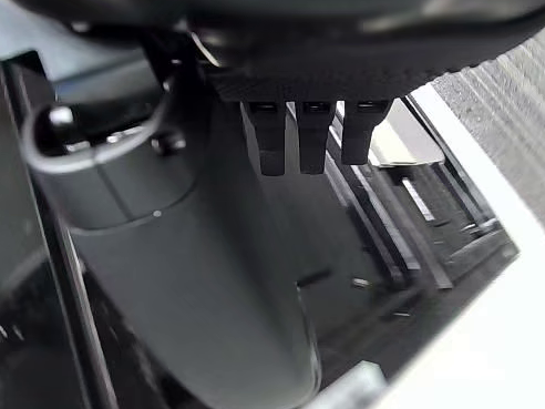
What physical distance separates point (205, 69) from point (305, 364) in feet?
0.238

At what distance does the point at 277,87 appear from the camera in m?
0.068

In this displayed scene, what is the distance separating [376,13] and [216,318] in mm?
59

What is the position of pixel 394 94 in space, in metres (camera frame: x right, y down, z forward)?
(0.027, -0.024, 0.072)

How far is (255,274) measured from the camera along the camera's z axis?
0.220ft

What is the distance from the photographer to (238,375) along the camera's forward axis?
7.8cm

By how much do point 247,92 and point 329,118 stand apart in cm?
5.9

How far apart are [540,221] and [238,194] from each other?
1.991 ft

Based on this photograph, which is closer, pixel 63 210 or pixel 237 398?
pixel 63 210

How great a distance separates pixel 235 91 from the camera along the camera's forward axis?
72 mm

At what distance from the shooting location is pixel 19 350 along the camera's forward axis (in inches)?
6.26

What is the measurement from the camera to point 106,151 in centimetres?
4.9

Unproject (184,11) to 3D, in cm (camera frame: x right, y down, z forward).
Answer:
(-1.2, -2.5, 4.5)

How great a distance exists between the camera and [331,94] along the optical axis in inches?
2.86

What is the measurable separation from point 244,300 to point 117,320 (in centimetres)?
12.0

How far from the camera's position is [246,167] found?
2.73 inches

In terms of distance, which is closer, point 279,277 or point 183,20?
point 183,20

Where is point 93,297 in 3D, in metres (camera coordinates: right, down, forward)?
(-0.083, 0.043, 0.163)

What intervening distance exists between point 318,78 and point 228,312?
4.8cm

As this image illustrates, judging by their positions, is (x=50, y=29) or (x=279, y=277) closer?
(x=50, y=29)

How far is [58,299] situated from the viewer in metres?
0.165
